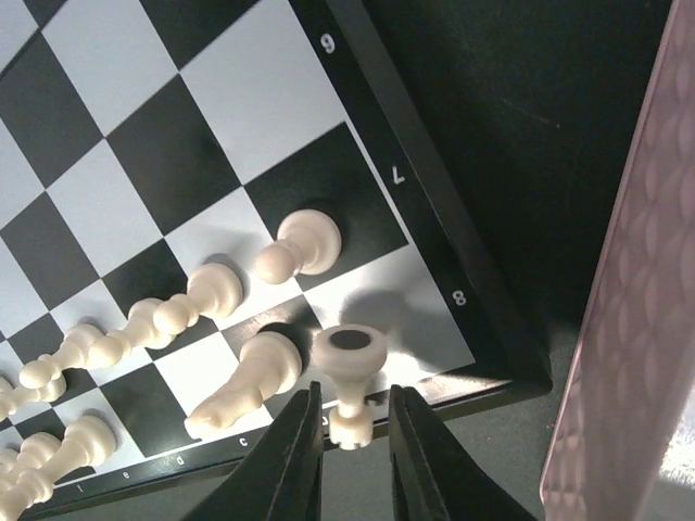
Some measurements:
The lateral correction needed for the white pawn at (307, 246) is to the left.
Before approaching the board at (167, 127), the arm must first move 1.9 inches to the left and 2.2 inches up.
Depth-wise, along the approach, the white chessman at (268, 369) lies in front of the fingers by 0.5 inches.
To be in line with the white chessman at (268, 369), the fingertips should slide 0.9 inches to the left.
